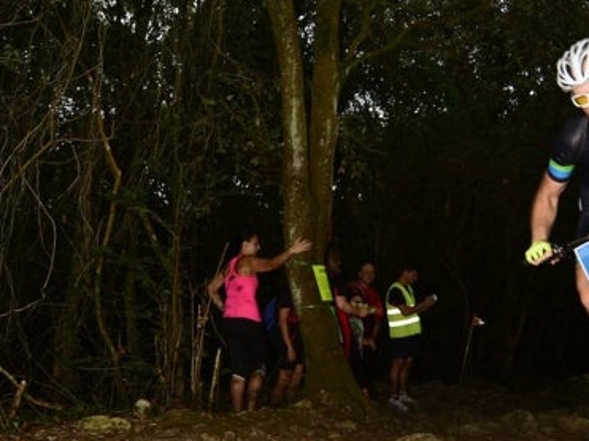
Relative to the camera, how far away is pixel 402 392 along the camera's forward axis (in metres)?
11.9

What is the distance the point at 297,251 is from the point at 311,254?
0.24 metres

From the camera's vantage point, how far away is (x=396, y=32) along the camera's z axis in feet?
32.2

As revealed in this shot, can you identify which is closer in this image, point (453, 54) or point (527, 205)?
point (453, 54)

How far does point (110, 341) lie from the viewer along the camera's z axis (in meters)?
9.40

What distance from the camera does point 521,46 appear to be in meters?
10.2

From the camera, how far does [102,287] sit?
10352mm

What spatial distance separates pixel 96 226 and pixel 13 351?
1.71 meters

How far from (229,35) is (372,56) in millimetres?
2106

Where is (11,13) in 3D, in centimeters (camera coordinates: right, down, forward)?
(-266, -195, 868)

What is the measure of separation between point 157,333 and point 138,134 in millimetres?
2258

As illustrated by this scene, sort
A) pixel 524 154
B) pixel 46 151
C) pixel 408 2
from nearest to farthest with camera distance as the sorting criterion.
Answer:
pixel 46 151
pixel 408 2
pixel 524 154

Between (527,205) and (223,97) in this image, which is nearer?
(223,97)

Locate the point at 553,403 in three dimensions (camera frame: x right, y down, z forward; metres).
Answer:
(4.30, 3.05, 14.95)

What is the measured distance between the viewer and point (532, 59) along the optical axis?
399 inches

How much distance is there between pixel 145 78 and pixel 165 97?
31 centimetres

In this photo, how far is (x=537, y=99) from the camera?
1286cm

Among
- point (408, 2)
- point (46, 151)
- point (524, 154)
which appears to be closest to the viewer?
point (46, 151)

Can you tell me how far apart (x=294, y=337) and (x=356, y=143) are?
91.5 inches

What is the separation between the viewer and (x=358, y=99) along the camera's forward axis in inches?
649

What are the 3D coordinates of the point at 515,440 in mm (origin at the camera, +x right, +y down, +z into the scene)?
(1932, 1925, 7868)

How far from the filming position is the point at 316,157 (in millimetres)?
9101

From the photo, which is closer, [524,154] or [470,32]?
[470,32]
